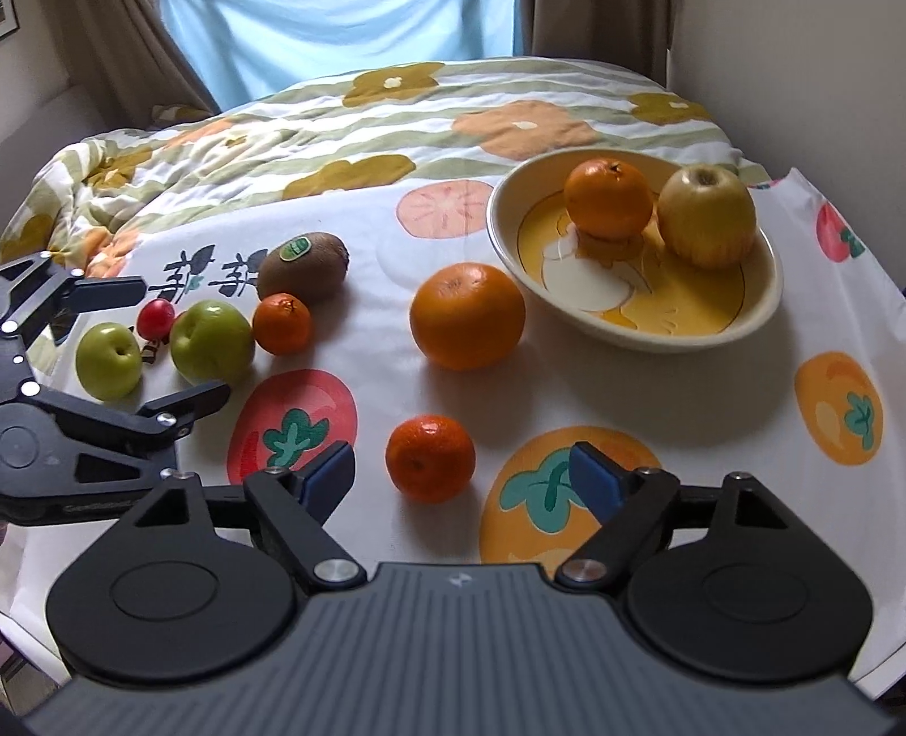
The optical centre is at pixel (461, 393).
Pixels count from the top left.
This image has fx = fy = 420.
how far is the yellow apple from the camera along each axis (x right, y down, z forward)? give three numbers in cm.
Answer:
(15.1, -8.1, 21.5)
Please provide the camera-relative position of the small mandarin as an (x, y, z) triple in cm, using the convention x right, y down, z forward.
Answer:
(-1.1, 4.4, 16.8)
In the camera's frame, with x right, y down, z forward, what is the (x, y, z) position of the fuzzy brown kiwi in cm?
Answer:
(-9.4, -5.1, 24.2)
